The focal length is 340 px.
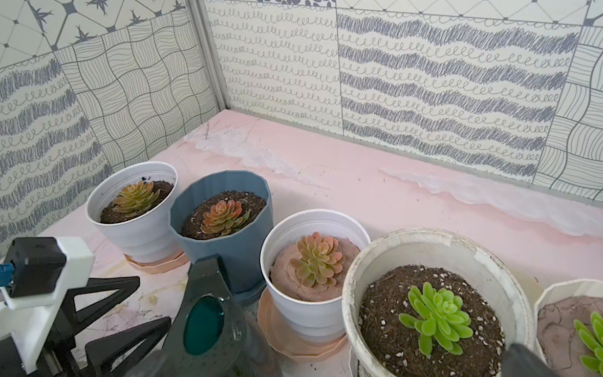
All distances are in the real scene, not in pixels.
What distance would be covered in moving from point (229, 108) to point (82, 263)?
2.582 feet

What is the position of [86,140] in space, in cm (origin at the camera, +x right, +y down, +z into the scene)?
(-44.7, -9.6, 76.3)

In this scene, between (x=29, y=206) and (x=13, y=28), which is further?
(x=29, y=206)

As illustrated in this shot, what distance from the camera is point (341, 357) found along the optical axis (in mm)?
433

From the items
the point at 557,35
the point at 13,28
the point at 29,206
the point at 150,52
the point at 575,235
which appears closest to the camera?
the point at 557,35

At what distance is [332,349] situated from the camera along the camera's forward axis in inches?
16.91

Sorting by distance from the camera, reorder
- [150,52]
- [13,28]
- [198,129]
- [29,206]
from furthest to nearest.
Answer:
[198,129], [150,52], [29,206], [13,28]

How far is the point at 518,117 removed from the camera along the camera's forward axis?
571 millimetres

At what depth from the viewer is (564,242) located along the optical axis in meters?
0.503

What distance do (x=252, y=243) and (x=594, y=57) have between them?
55.5cm

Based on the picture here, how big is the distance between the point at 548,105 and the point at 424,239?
367 mm

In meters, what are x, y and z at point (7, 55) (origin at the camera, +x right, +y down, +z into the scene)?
(-0.494, -0.212, 0.620)

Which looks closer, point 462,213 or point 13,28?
point 462,213

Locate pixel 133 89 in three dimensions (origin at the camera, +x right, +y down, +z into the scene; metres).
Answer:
(-0.378, -0.213, 0.811)

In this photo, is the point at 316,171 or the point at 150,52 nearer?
the point at 316,171

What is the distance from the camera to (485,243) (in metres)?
0.522

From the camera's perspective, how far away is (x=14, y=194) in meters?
0.690

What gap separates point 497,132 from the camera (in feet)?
1.987

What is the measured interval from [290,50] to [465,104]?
402 millimetres

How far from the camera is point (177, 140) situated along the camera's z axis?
94.8 centimetres

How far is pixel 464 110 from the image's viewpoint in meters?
0.620

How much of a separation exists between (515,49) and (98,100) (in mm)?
810

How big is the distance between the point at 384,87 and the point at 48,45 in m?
0.635
